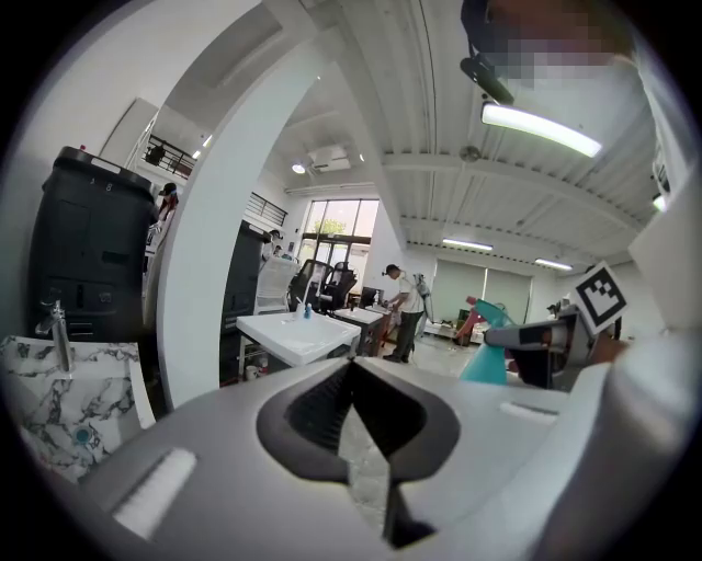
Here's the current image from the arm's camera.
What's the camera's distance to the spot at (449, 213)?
Its depth is about 2.77 m.
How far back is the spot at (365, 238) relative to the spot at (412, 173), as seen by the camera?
The gap is 3.85 m.
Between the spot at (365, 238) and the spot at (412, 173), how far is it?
Best guess: 3.88 m.
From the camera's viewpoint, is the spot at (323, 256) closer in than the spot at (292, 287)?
No.
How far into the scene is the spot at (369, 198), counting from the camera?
The spot at (369, 198) sits about 5.99 m away.
